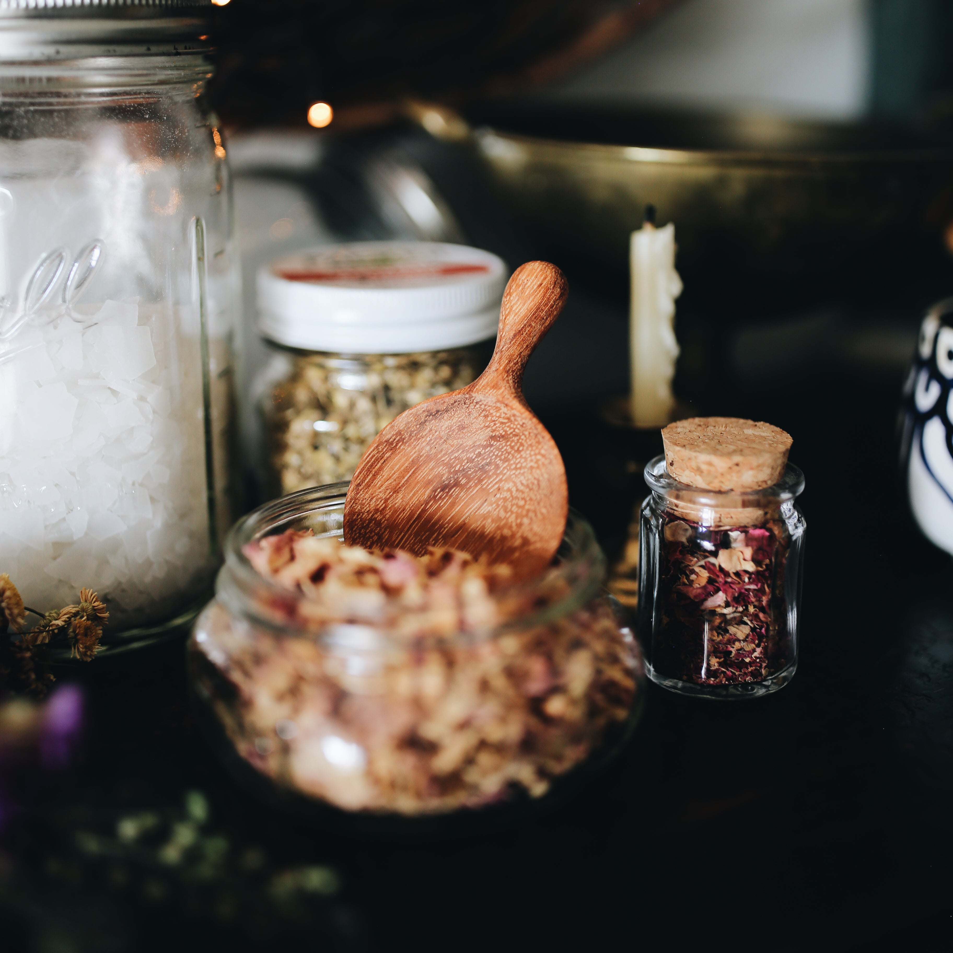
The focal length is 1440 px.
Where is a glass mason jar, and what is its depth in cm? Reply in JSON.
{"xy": [410, 685], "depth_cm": 28.0}
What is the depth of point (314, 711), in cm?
28.5
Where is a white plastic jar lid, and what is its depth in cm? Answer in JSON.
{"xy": [382, 296], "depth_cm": 37.4}
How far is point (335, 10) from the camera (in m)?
0.525
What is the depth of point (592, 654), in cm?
30.1
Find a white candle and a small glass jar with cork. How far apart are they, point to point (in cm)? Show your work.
White candle: at (652, 324), depth ≈ 40.7 cm
Small glass jar with cork: at (720, 558), depth ≈ 33.0 cm
Gap across the image ≈ 6.2 cm
Depth gap = 40.7 − 33.0 = 7.7 cm
Distance = √(gap across the image² + depth gap²) = √(6.2² + 7.7²) = 9.9 cm
